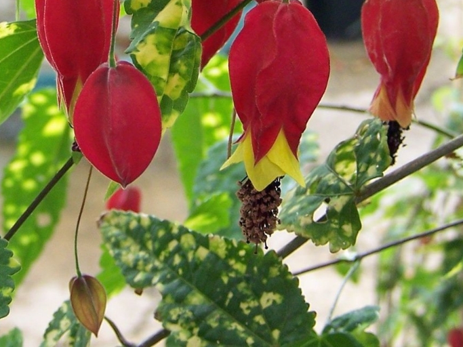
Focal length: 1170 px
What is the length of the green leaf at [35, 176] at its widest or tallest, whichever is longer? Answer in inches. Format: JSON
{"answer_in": 3.2}
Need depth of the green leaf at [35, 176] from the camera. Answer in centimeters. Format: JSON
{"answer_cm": 49.2}
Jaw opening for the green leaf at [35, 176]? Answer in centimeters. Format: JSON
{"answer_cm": 2.5}
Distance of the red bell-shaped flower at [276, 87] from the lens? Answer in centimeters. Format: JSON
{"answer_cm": 27.5}
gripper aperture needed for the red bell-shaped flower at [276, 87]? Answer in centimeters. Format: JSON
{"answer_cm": 2.2}
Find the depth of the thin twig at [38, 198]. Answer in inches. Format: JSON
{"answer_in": 12.0}
